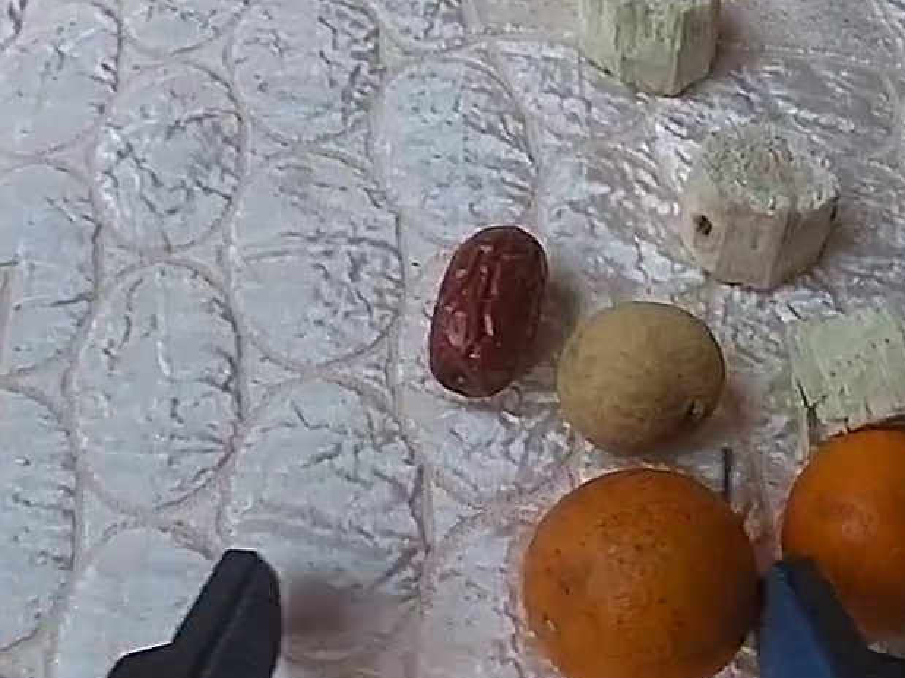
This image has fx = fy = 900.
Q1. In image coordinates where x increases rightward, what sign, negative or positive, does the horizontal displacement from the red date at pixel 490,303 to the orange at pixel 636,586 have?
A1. positive

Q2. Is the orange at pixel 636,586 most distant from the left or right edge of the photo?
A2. left

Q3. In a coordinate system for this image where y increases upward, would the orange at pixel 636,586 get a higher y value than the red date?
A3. no

